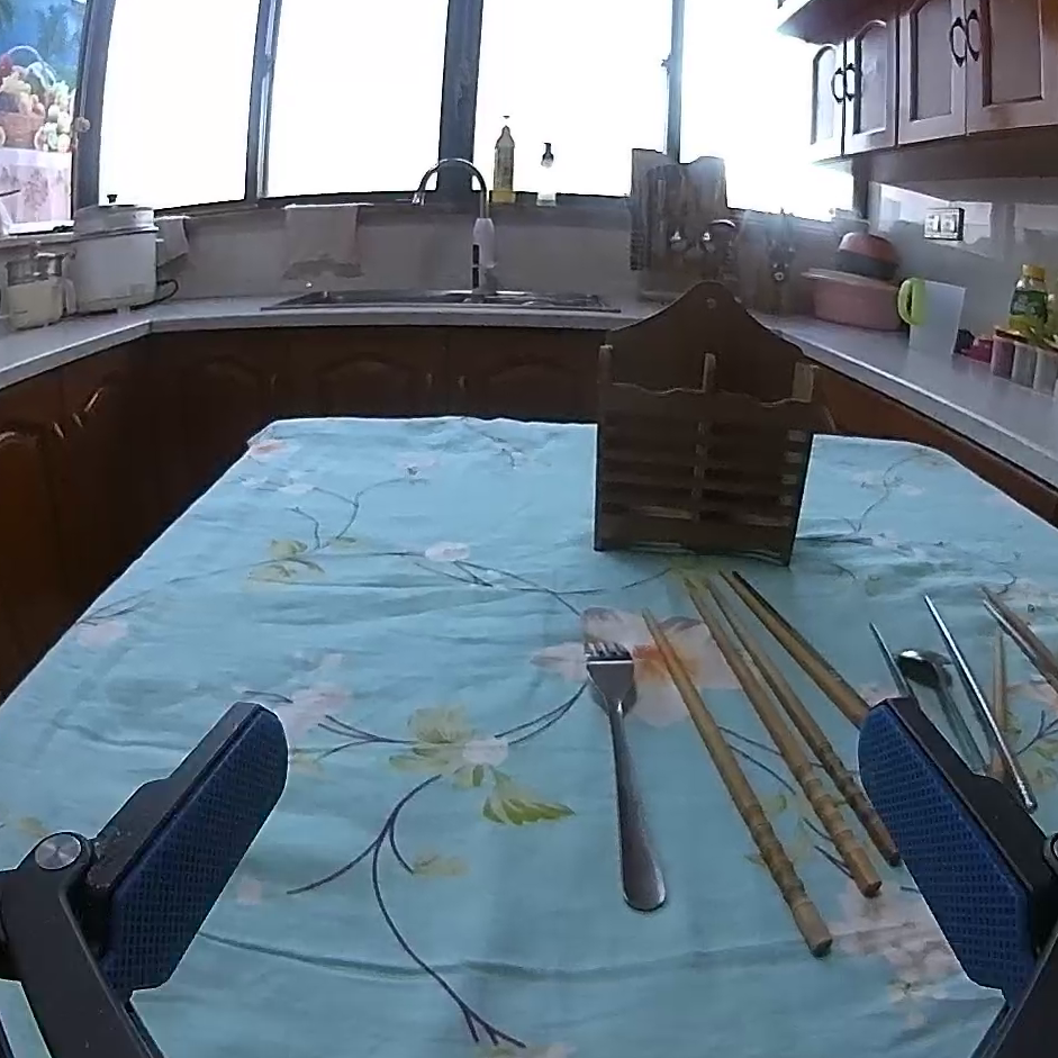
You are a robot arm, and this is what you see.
[request] How much is the width of the slatted wooden utensil holder? (Unit: inches) Number only.
[reply] 5.8
[request] Next: the slatted wooden utensil holder or the turquoise floral cloth, which is closer to the camera?
[reply] turquoise floral cloth
[request] depth of the fork
(Unit: inches) Number only.
[reply] 13.4
